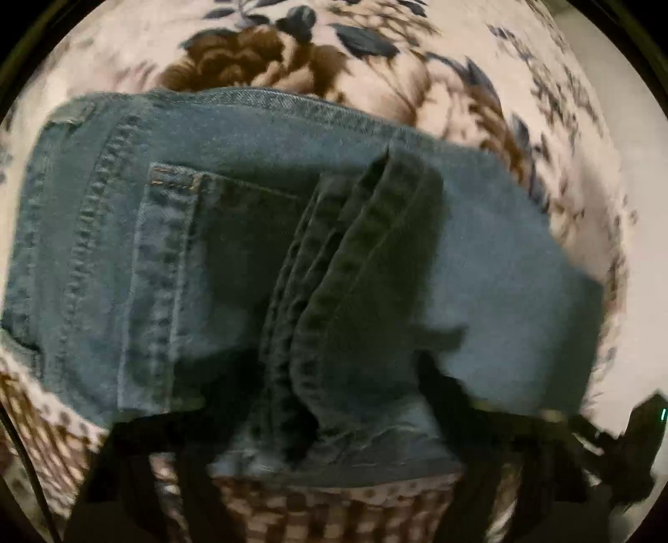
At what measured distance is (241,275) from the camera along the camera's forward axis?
0.101m

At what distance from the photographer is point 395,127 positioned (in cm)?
10.5

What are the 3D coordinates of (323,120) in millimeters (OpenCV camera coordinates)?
(-5, -71, 96)

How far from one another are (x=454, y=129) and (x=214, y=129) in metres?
0.145

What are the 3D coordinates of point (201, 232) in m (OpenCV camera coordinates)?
(-0.056, -0.021, 0.096)

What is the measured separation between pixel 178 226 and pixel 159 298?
0.034 m

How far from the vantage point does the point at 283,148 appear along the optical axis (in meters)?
0.095

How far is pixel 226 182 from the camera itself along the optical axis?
0.093 m

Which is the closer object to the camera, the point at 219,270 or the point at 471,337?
the point at 219,270

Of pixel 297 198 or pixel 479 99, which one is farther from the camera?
pixel 479 99

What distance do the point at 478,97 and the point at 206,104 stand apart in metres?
0.197

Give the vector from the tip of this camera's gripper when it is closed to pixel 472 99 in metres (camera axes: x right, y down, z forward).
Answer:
(0.108, -0.178, 0.009)

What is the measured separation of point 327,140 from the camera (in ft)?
0.323

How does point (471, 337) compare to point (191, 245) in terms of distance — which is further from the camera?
point (471, 337)

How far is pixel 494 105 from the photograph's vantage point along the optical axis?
0.147 m

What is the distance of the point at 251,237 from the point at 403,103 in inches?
4.89

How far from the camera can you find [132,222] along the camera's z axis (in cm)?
8.8

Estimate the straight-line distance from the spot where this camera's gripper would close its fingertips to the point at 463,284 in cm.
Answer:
8.0

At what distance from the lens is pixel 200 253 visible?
9.7 centimetres

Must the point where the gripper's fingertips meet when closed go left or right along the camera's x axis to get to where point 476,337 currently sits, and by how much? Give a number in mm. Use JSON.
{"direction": "right", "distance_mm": 90}

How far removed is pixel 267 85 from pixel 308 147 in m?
0.062

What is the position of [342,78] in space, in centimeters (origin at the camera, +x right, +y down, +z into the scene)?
(0.5, -12.3, 11.7)

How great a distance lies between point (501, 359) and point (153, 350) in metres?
0.214

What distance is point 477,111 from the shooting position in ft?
0.458
